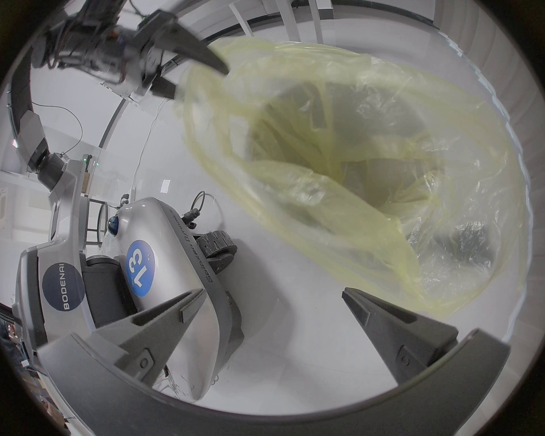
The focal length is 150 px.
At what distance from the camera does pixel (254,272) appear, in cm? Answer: 38.8 cm.
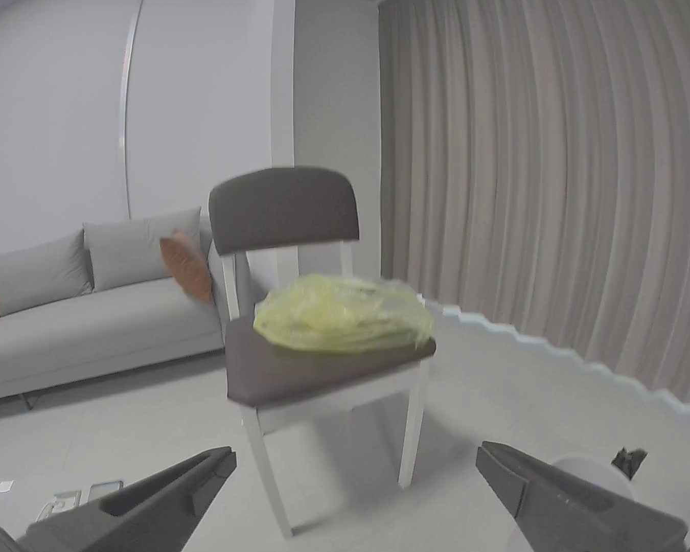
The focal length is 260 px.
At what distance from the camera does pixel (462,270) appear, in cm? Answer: 181.3 cm.
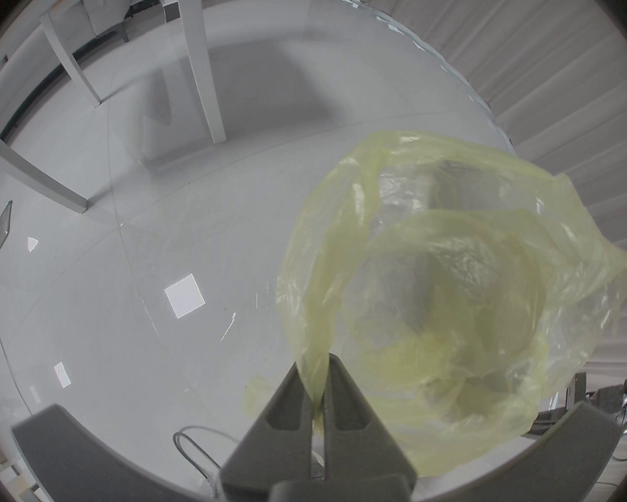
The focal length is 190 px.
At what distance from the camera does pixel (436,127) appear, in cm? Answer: 47.9 cm.
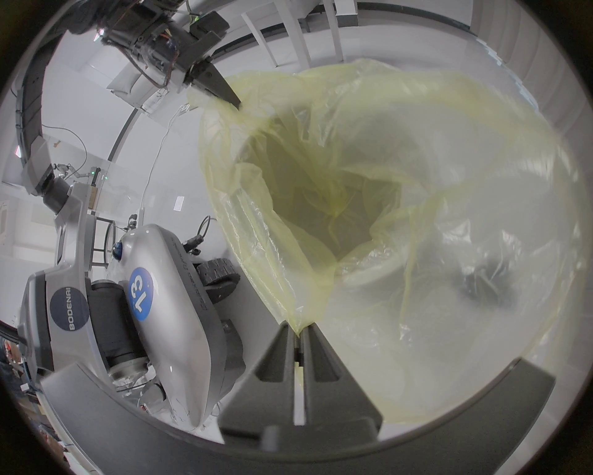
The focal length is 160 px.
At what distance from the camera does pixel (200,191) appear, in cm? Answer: 54.3 cm.
